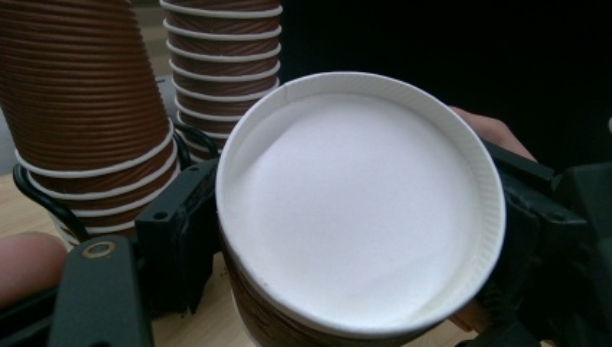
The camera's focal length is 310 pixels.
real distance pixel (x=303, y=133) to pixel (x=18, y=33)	5 in.
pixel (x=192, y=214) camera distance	3 in.
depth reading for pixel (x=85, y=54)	6 in.
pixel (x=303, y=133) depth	4 in.
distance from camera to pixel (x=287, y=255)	3 in.
